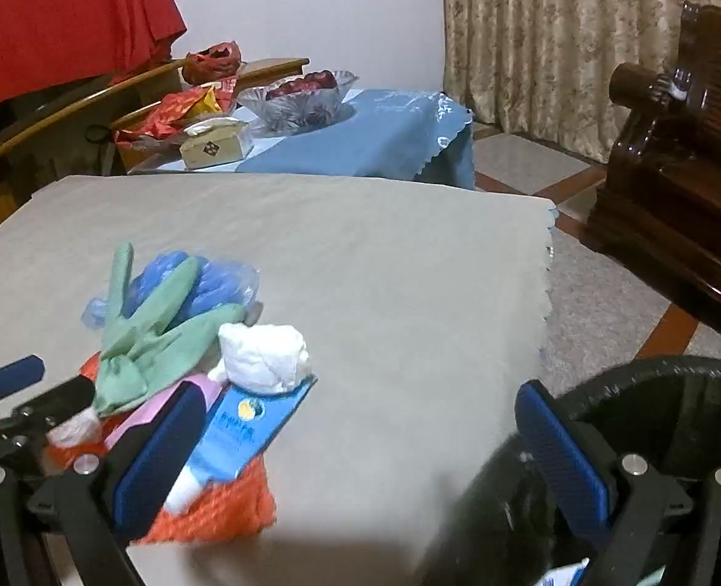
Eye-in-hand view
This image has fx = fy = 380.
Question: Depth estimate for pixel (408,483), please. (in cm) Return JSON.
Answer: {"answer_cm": 20}

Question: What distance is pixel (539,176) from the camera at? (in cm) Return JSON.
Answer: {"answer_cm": 152}

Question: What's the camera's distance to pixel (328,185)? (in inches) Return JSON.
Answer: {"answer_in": 19}

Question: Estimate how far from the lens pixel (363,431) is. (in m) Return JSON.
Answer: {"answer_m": 0.23}

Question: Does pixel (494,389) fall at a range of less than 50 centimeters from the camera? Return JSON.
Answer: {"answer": true}

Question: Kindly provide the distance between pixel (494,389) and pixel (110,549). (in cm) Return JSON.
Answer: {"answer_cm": 24}

